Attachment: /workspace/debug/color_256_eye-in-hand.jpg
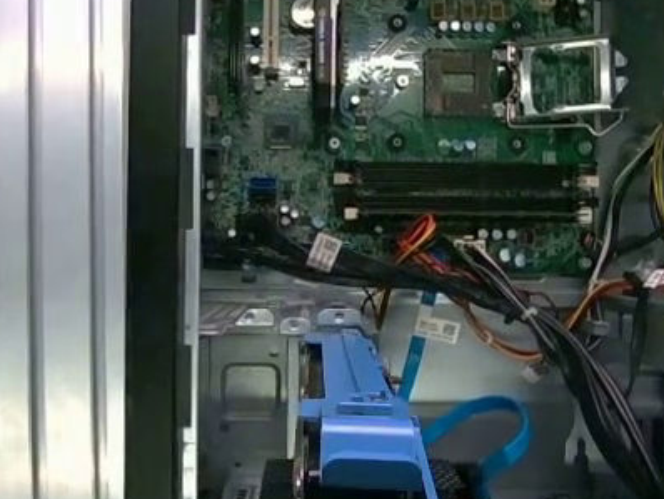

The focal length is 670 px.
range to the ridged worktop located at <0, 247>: 41.8cm
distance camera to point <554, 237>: 41.8cm
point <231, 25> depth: 40.2cm
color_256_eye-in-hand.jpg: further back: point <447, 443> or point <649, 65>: point <447, 443>
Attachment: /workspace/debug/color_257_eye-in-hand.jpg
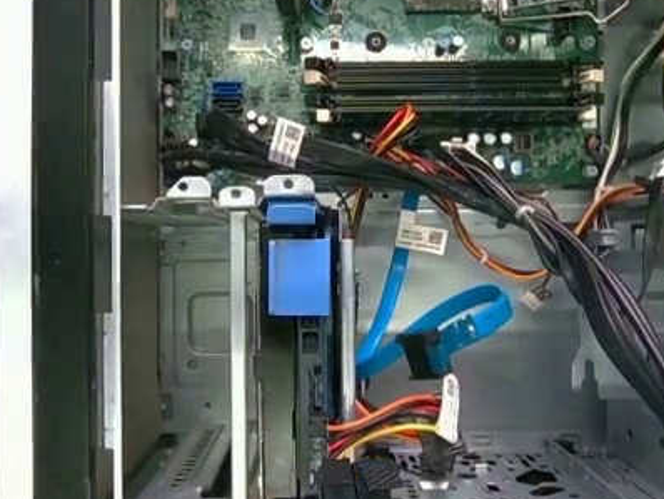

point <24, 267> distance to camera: 38.2cm
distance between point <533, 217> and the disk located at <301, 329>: 13.2cm
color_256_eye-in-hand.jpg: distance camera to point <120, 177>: 42.1cm
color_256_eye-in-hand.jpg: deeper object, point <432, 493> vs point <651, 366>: point <651, 366>
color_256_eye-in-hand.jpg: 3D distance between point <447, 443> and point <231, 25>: 29.7cm
